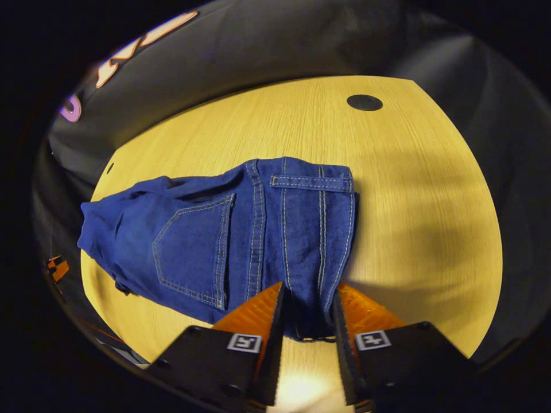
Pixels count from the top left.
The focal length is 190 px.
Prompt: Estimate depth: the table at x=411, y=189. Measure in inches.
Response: The table at x=411, y=189 lies at roughly 4.9 in from the camera.

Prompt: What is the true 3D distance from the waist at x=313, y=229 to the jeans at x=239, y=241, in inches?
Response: distance from the waist at x=313, y=229 to the jeans at x=239, y=241 is roughly 2.4 in

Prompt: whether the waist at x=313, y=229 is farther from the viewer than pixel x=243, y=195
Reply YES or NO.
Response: NO

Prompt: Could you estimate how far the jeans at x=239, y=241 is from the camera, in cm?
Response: The distance from the camera to the jeans at x=239, y=241 is 14.2 cm.

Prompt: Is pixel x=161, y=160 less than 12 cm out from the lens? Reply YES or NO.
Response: NO

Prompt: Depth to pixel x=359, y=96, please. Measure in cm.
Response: The distance between the lens and pixel x=359, y=96 is 19.0 cm.

